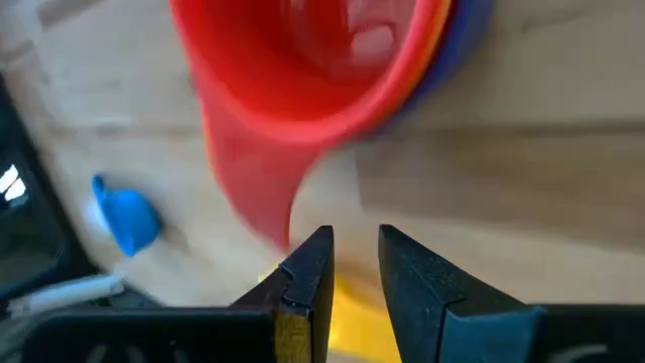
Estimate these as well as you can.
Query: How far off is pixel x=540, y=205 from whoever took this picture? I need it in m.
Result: 0.12
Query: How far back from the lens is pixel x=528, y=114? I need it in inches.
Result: 4
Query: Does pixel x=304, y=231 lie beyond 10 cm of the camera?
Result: yes
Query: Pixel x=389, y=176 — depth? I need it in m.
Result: 0.15
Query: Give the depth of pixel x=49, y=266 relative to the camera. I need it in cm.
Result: 53
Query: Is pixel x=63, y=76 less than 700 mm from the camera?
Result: yes
